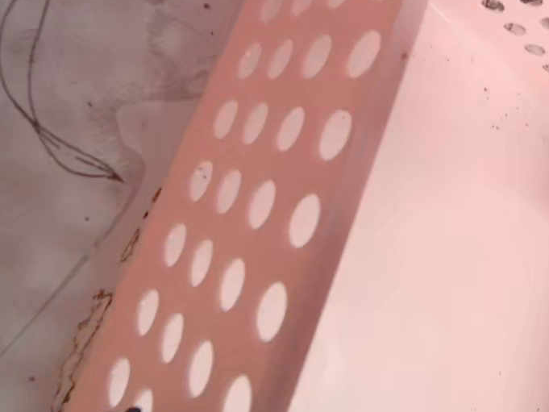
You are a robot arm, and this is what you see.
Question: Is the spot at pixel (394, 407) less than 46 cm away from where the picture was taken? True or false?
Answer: True.

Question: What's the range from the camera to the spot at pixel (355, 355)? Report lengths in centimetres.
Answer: Approximately 18.7 cm.

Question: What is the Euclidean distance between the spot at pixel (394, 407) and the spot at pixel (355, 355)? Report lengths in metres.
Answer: Close to 0.031 m.

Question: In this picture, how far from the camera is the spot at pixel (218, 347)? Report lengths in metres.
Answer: Around 0.101 m.

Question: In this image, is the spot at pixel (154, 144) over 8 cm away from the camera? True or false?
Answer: True.

